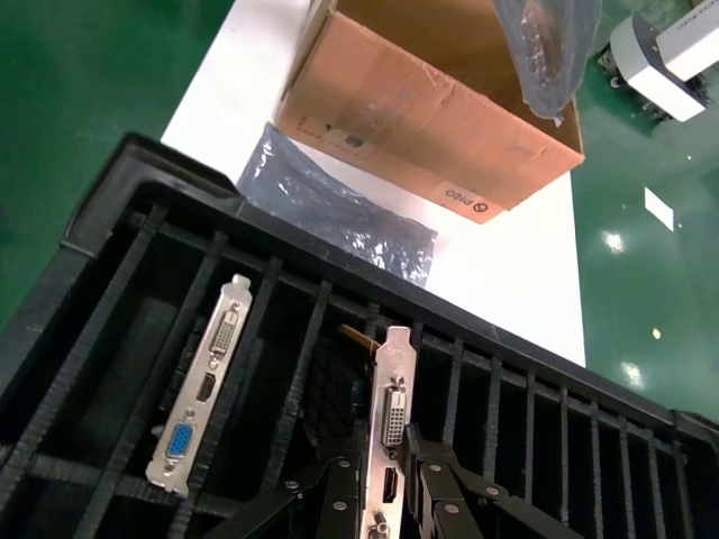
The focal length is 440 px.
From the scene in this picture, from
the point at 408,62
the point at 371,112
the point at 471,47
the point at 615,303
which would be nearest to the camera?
the point at 408,62

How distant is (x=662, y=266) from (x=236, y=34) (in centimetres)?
256.3

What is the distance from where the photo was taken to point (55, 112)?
1112 millimetres

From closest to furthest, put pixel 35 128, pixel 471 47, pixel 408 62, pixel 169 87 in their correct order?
pixel 408 62 < pixel 471 47 < pixel 35 128 < pixel 169 87

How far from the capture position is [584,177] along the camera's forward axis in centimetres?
229.4

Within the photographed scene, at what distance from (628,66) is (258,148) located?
306.1 centimetres

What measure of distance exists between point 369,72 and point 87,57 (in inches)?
46.19

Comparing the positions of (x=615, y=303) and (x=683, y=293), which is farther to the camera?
(x=683, y=293)

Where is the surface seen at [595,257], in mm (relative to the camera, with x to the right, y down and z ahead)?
(1110, -69, 2075)

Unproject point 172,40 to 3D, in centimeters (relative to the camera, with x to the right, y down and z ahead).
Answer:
(-59.0, -72.1, 135.7)

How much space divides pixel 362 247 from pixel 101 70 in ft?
3.798

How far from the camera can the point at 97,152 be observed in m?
1.128

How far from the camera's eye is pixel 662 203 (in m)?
2.633

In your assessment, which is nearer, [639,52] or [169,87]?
[169,87]

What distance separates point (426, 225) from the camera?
56.3cm

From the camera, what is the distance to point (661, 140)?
297.3cm

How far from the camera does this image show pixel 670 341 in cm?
212.4

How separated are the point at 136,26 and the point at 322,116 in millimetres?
1199

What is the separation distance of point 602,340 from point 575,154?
5.467 feet

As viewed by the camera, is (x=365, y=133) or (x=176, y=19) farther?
(x=176, y=19)

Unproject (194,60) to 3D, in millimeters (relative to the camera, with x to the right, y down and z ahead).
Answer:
(-525, -668, 1372)

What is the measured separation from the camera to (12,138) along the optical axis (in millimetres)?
1044

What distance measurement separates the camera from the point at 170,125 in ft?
1.455
